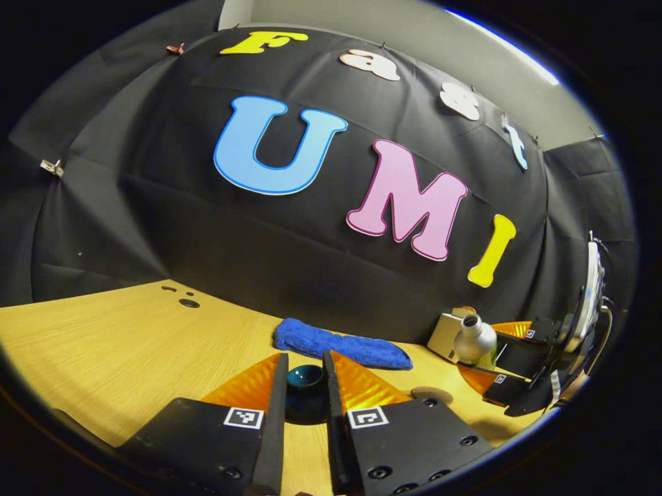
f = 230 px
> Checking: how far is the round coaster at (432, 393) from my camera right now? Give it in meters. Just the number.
0.290
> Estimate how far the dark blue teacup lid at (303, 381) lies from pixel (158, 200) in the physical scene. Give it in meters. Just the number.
0.634
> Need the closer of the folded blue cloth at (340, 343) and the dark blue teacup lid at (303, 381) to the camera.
dark blue teacup lid
